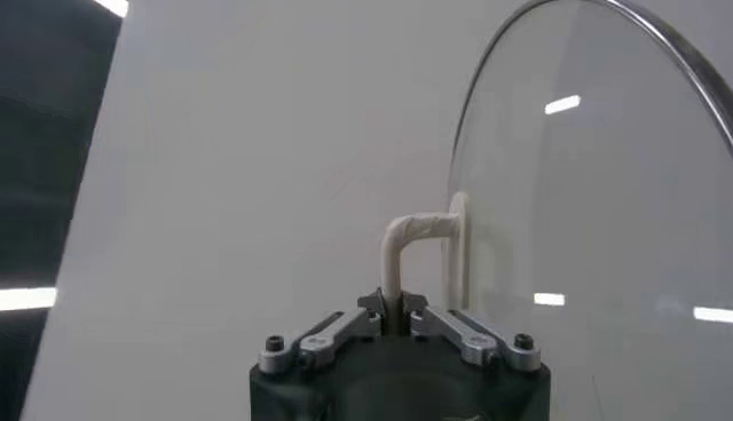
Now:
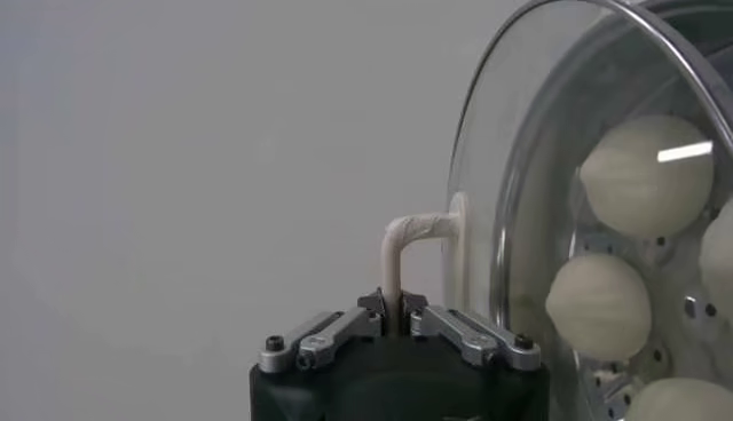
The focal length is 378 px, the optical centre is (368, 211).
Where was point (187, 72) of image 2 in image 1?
out of view
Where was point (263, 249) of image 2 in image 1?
[493, 132]
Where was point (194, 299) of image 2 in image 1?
[425, 171]
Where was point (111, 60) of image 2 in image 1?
out of view
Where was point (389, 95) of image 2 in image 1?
out of view
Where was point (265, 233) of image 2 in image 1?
[496, 117]
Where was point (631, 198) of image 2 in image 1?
out of view
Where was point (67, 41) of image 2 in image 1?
out of view
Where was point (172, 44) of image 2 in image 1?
out of view
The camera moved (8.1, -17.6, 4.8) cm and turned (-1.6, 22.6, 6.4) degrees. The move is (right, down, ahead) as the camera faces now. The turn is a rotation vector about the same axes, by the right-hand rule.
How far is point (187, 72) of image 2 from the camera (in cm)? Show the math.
Match in image 1: out of view, so can't triangulate
Estimated depth ~ 48.5 cm
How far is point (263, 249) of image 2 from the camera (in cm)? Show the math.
Match in image 1: (493, 132)
Lens distortion: small
Without the rotation = (493, 132) rotated by (1.6, -22.6, -6.4) degrees = (330, 120)
Disparity in y = 120 - 249 = -129 px
Pixels from centre = 120 - 211 = -91 px
Depth = (focal length * move down - pixels from centre * move ahead) / disparity = (378 * (-17.6) - (-91) * 4.8) / (-129) = (-6652.8 - (-436.8)) / (-129) = -6216 / (-129) = 48.2 cm
